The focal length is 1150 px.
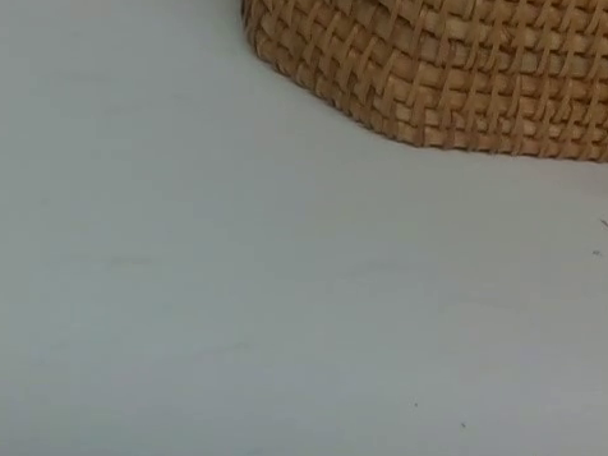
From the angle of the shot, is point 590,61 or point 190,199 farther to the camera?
point 590,61

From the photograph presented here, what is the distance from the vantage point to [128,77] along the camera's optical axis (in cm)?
33.3

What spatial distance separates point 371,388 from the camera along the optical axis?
0.269 m

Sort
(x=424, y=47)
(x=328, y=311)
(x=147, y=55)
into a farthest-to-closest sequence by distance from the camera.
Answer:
(x=147, y=55) > (x=424, y=47) > (x=328, y=311)

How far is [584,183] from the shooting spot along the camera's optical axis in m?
0.346

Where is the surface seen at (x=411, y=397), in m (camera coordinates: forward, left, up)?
(0.270, -0.025, -0.040)

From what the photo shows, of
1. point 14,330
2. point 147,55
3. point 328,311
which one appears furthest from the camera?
point 147,55

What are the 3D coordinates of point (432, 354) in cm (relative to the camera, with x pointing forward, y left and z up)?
(28.2, -3.1, -3.1)

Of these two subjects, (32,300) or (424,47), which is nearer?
(32,300)

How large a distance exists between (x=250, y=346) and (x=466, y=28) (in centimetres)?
10.6

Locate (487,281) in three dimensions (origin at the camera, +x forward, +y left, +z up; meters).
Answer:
(0.305, -0.048, -0.014)

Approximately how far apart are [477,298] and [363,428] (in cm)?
5.7

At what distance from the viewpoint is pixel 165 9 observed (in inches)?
14.26

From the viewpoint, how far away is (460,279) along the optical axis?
304mm

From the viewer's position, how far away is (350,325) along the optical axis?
0.282 meters

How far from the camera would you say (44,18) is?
344 millimetres

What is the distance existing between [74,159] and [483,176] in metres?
0.117

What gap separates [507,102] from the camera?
0.331 m

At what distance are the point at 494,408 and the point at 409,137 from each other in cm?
9.4

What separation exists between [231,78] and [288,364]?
4.30 inches

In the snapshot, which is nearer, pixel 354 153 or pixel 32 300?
pixel 32 300

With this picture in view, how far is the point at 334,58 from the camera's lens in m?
0.333
